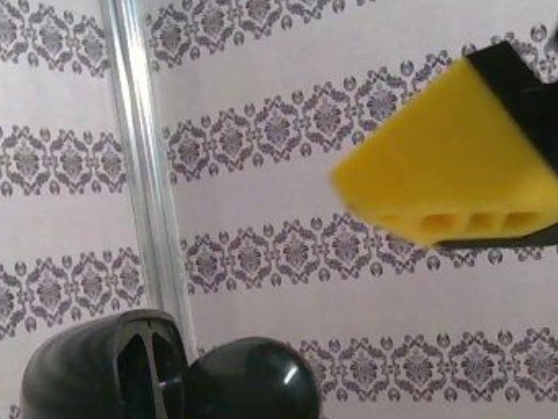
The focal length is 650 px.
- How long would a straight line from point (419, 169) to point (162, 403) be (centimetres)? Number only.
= 12.5
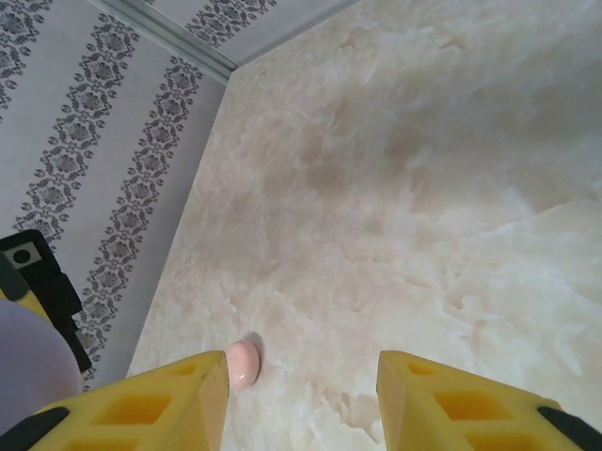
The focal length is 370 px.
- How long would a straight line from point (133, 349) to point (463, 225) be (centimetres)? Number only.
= 70.2
